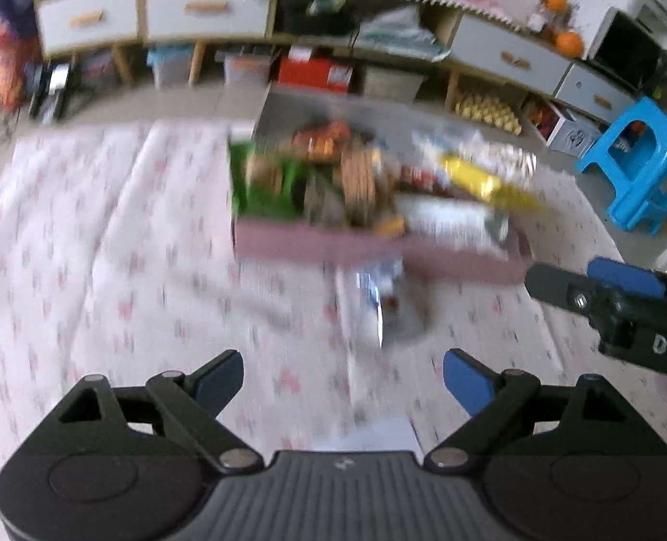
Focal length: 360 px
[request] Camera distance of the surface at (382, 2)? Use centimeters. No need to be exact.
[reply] 84 cm.
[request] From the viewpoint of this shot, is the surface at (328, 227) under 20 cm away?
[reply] No.
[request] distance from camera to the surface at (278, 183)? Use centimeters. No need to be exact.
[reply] 22 cm.
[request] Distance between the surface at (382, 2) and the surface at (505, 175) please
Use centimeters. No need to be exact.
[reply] 89 cm.
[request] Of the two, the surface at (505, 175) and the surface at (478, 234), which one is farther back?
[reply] The surface at (505, 175).
